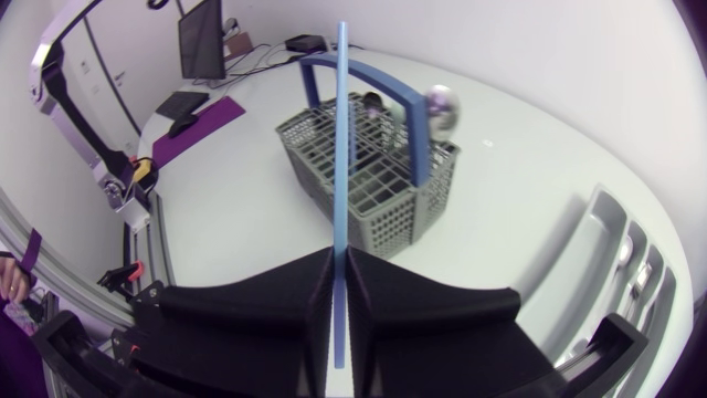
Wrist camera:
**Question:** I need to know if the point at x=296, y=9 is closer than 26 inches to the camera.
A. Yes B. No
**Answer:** B

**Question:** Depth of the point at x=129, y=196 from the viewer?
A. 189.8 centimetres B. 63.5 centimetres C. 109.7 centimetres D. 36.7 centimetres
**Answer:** D

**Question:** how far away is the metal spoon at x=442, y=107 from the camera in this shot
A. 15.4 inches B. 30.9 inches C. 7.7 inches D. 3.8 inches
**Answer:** C

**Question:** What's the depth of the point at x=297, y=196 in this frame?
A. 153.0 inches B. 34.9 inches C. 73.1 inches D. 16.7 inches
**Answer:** D

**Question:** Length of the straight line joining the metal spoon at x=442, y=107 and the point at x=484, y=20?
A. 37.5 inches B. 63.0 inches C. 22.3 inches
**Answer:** C

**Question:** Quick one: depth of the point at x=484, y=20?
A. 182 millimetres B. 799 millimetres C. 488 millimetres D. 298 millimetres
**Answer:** C

